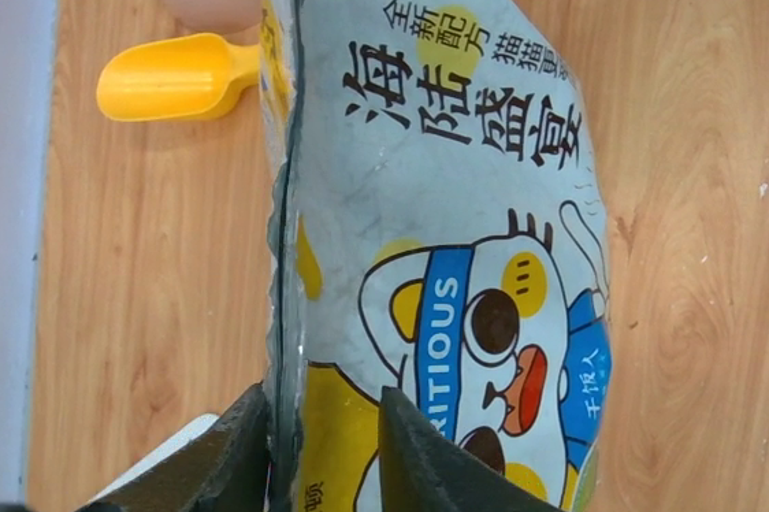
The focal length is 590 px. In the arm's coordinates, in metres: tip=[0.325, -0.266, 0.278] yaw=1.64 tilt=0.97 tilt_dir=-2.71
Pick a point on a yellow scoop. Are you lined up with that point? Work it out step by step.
Yellow scoop: at (177, 78)
Spot straight below the gripper: (512, 351)
Gap right in the picture ≈ -0.231 m
Gap up in the picture ≈ 0.195 m
Picture right, in the arm's axes = (cos(yaw), sin(yaw)) = (cos(1.64), sin(1.64)) = (-0.069, 0.998)
Picture up, in the arm's axes = (-sin(yaw), cos(yaw)) = (-0.998, -0.069)
Move = gap right × picture right + gap up × picture up = -0.231 × (-0.069, 0.998) + 0.195 × (-0.998, -0.069) = (-0.179, -0.244) m
Target = tip + move = (0.325, -0.266) + (-0.179, -0.244) = (0.146, -0.510) m
Length of the move = √((-0.179)² + (-0.244)²) = 0.303 m
Lined up (within 0.02 m)? 0.303 ≥ 0.02, so no
